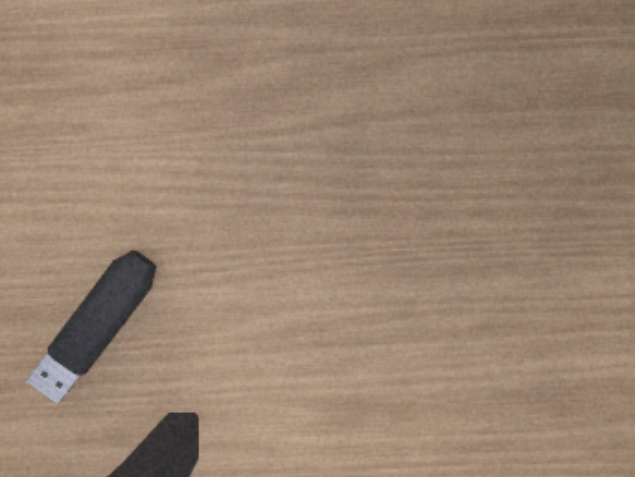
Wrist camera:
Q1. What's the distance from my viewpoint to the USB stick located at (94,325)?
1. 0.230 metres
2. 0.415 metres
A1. 1

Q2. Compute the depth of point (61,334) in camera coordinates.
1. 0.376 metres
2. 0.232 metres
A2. 2

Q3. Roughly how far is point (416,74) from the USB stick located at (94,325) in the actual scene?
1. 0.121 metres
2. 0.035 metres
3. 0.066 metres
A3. 1

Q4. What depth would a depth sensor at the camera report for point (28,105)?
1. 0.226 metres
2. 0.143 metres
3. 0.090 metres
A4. 1

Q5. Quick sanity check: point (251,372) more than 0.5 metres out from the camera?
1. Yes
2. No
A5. 2

